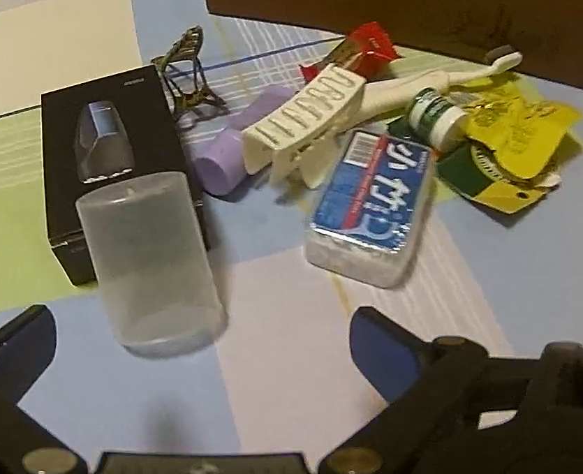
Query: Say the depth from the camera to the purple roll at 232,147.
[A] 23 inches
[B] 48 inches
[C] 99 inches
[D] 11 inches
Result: [D] 11 inches
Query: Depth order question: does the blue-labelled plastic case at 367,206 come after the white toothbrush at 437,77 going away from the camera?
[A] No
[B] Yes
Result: [A] No
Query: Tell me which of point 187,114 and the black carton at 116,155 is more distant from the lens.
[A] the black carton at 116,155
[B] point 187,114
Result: [B] point 187,114
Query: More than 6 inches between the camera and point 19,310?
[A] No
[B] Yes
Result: [B] Yes
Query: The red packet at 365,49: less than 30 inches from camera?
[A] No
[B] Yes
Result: [B] Yes
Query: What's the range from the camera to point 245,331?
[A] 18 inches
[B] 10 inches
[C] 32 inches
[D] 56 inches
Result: [B] 10 inches
